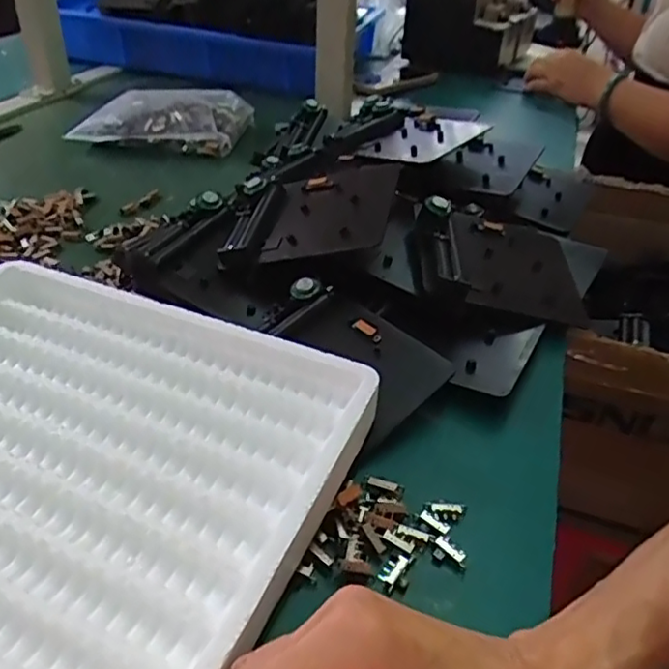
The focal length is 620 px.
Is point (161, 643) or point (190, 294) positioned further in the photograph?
point (190, 294)

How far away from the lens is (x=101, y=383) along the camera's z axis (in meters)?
0.37

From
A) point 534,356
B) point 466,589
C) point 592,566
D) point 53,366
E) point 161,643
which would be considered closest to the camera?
point 161,643

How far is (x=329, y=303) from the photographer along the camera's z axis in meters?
0.44

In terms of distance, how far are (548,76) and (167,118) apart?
0.64 m

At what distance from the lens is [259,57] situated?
3.308ft

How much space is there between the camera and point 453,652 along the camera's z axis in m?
0.20

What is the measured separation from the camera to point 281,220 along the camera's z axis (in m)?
0.51

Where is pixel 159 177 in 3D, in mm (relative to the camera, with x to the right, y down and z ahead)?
(-207, -187, 737)

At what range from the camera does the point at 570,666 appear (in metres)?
0.21

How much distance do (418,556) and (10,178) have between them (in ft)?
2.32

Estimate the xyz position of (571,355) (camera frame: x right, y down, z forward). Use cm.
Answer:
(21.0, 1.8, 54.8)

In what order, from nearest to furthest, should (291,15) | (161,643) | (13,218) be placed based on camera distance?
(161,643) < (13,218) < (291,15)

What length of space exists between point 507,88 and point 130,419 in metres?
1.00

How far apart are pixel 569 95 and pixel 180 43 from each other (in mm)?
663

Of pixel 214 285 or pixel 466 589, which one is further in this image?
pixel 214 285

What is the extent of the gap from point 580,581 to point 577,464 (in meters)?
0.16

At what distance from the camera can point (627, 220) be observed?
84.0 cm

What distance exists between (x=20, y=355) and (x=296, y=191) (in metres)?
0.25

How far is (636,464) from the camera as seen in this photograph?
58.8cm

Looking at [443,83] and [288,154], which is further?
[443,83]

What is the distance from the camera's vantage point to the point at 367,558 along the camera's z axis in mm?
308

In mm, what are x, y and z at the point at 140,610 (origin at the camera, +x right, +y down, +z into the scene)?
(-83, 118, 264)
